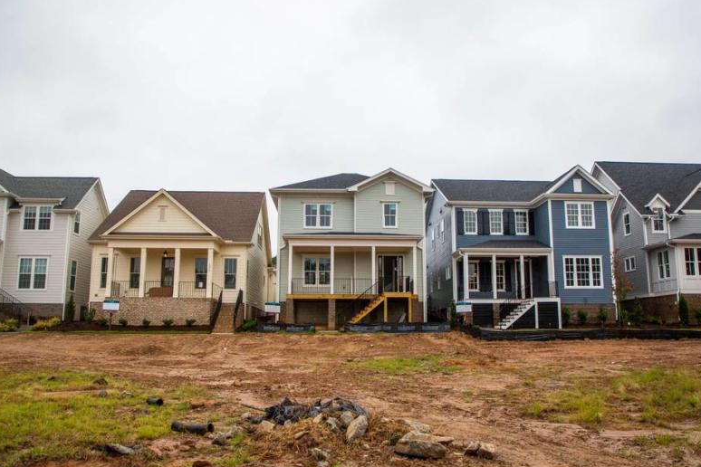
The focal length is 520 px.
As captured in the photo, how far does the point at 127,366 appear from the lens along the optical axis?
15.3 metres

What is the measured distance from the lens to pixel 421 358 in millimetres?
17094

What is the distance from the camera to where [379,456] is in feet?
22.3

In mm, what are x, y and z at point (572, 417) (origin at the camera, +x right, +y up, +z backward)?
(3844, -3185, -8874)

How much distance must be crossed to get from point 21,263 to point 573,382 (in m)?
29.1

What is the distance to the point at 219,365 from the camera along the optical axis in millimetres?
15997

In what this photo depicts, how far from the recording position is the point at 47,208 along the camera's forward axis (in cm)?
2985

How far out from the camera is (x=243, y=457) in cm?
668

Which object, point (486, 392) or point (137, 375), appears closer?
point (486, 392)

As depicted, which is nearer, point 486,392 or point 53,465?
point 53,465

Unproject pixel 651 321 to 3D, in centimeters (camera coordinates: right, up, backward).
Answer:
(1674, -491, -2851)

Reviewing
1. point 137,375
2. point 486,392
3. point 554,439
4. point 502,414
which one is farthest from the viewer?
point 137,375

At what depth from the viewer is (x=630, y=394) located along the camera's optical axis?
1034 cm

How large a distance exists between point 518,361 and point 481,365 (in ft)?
4.60

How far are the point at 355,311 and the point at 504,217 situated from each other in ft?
34.6

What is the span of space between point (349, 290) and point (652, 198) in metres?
18.9

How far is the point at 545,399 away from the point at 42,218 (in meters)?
29.0

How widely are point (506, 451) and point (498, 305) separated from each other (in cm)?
2209

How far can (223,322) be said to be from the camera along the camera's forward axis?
2590cm

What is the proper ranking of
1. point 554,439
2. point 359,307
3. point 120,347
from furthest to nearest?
1. point 359,307
2. point 120,347
3. point 554,439

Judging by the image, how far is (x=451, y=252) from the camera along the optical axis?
100 ft

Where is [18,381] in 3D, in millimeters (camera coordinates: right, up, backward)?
(-7027, -3147, -11268)
